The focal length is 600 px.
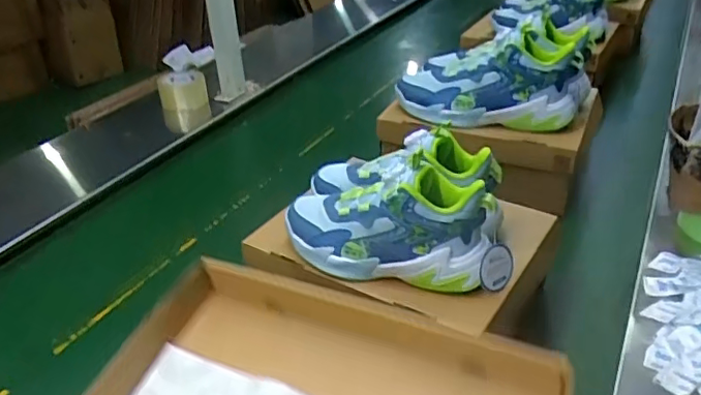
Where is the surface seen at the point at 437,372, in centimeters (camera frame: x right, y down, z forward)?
(6.9, 13.7, 46.9)

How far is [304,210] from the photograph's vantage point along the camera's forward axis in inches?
26.92

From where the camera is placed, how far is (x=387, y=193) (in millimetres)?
607

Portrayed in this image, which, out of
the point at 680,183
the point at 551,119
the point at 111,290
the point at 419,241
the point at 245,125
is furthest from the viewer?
the point at 245,125

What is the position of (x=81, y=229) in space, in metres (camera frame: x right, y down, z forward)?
(-0.452, 0.053, 1.002)

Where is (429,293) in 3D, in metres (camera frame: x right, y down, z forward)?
(0.082, 0.099, 0.620)

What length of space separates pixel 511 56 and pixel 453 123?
0.135 meters

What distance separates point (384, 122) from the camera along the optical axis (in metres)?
1.018

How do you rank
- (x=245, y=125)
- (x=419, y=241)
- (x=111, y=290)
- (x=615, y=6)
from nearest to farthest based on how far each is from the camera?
(x=419, y=241)
(x=111, y=290)
(x=245, y=125)
(x=615, y=6)

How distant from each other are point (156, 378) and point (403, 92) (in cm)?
67.7

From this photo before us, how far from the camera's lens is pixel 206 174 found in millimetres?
1204

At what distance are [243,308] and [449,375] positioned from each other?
193 millimetres

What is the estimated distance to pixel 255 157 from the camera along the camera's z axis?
4.263 ft

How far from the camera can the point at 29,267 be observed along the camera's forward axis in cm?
93.7

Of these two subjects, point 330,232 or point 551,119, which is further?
point 551,119

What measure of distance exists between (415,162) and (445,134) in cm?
9.0

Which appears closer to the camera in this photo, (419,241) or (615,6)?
(419,241)

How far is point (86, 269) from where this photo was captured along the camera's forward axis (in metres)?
1.004

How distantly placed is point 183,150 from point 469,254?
0.745 metres

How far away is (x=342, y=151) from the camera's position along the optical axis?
1.393 meters

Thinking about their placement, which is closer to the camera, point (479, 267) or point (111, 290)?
point (479, 267)

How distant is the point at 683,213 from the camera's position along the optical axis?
0.815 m

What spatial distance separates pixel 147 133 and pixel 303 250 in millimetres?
1015
